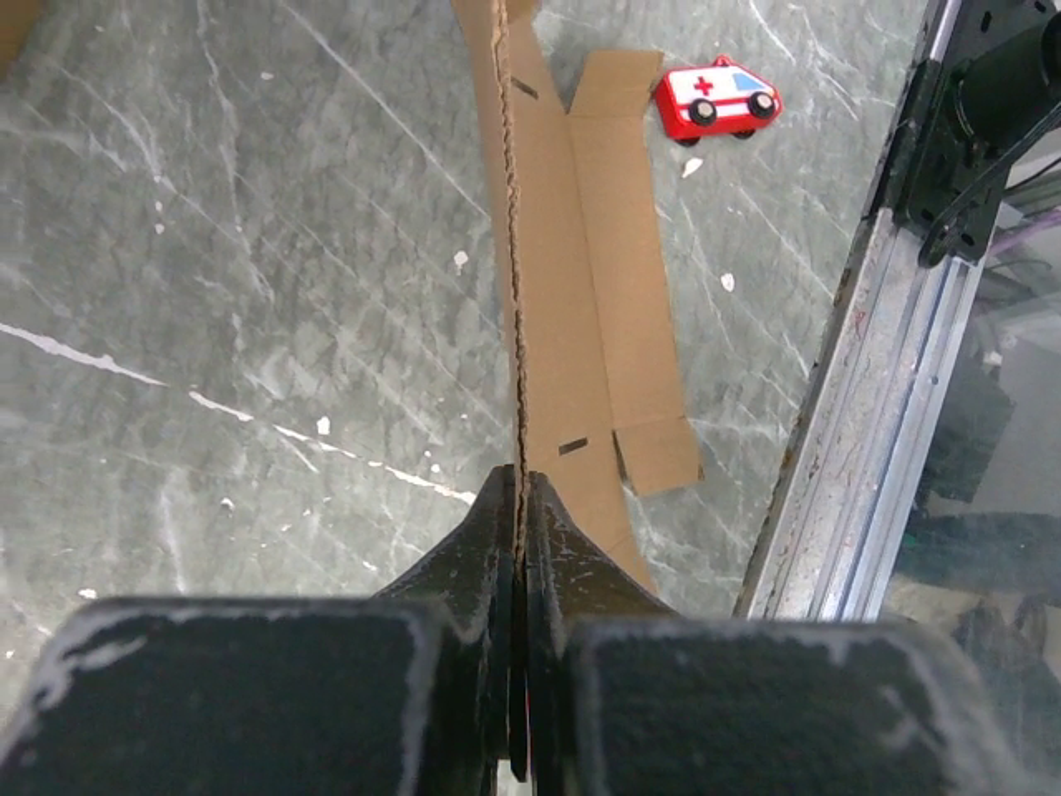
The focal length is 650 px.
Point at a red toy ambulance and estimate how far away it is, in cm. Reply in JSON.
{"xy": [702, 100], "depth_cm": 35.9}
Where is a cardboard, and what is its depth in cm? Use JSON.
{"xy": [572, 208], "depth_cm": 35.2}
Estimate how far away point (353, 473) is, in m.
0.328
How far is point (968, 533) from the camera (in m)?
0.428
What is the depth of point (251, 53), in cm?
32.1
